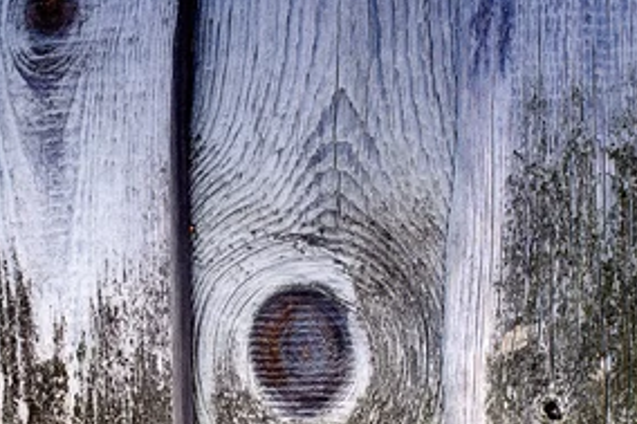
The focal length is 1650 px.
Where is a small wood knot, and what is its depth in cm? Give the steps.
Pixel: (301, 348)
Endpoints: (299, 288), (303, 413)
Apparent size = √((303 − 299)² + (413 − 288)²) = 125 px
True size ≈ 4.5 cm
Depth = focal length × true size ÷ apparent size = 1650 × 4.5 ÷ 125 = 59.4 cm
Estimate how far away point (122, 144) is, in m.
0.590
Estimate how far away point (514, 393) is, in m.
0.587
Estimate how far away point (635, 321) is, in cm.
58.5
